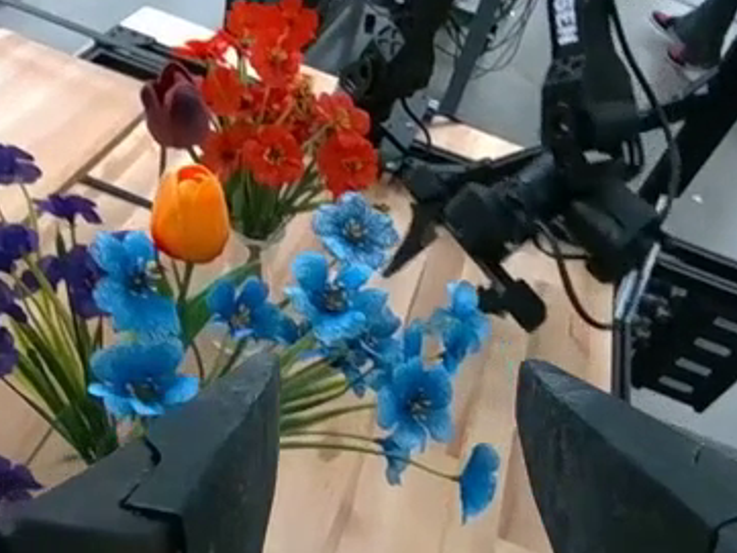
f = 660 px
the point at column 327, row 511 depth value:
53.2 cm
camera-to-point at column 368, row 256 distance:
27.9 cm
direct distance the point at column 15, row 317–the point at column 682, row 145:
69.1 cm
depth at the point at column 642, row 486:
7.5 cm
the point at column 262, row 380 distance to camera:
9.6 cm
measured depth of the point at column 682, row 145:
73.4 cm
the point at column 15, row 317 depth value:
29.0 cm
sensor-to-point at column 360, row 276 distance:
22.6 cm
